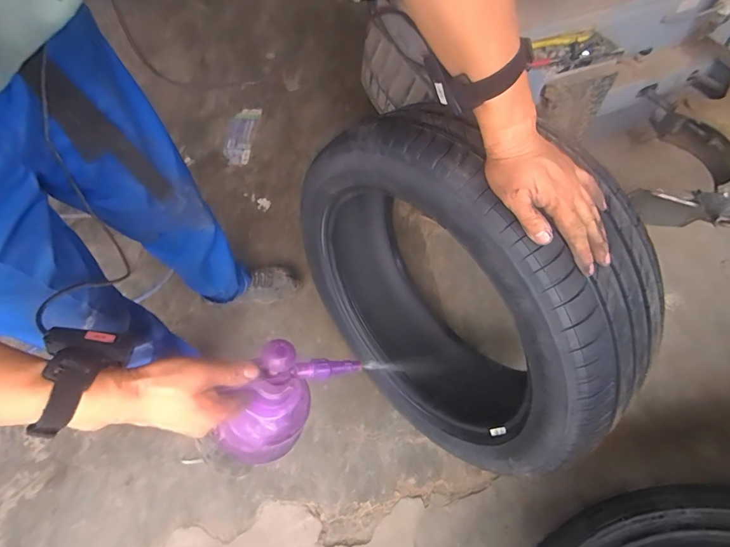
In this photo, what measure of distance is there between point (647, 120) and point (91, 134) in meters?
1.65

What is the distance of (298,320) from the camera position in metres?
1.08

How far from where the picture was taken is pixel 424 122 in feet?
1.70

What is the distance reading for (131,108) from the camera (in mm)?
595

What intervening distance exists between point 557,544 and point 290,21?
2.04 meters

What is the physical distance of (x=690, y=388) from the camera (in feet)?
3.08

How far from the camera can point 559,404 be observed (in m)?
0.47

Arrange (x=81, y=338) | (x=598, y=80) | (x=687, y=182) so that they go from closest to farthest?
(x=81, y=338) < (x=598, y=80) < (x=687, y=182)

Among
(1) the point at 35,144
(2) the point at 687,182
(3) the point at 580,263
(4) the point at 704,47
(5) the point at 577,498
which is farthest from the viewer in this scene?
(2) the point at 687,182

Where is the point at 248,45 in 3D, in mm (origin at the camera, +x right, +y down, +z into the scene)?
(-490, -958, 1645)

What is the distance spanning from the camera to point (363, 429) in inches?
35.67

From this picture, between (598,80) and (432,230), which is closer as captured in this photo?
(598,80)

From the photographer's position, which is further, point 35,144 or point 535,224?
point 35,144

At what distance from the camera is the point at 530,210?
402 millimetres

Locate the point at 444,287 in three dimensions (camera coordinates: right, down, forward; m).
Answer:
(0.227, 0.041, 1.124)

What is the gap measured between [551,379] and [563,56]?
2.506 ft

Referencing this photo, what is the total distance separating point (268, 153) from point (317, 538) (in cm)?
112.2

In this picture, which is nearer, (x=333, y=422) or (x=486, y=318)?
(x=333, y=422)

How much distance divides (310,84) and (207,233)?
3.269 feet

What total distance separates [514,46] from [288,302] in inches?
33.84

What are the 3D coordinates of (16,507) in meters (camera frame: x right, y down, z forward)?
(-0.737, 0.496, 0.829)

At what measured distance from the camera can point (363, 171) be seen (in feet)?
1.85

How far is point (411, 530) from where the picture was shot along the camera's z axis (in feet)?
2.61
